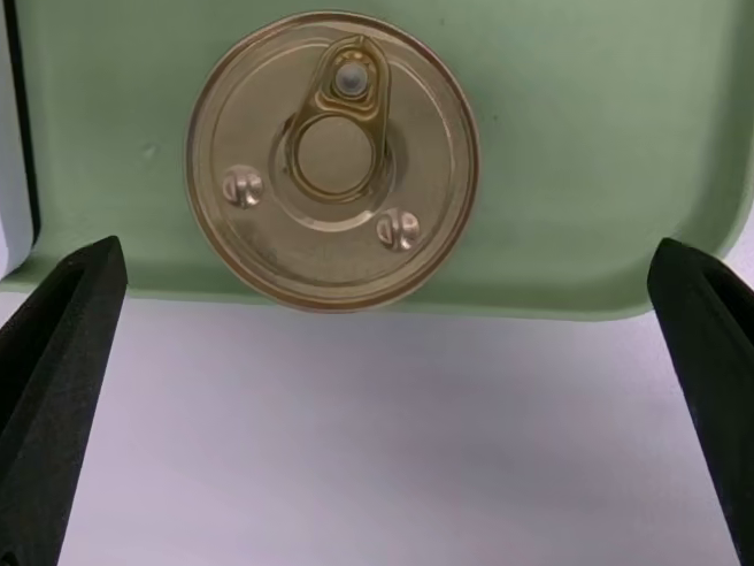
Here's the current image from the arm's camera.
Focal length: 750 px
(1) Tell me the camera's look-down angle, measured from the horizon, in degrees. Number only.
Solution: 72
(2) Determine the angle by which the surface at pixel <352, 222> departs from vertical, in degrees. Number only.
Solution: 77
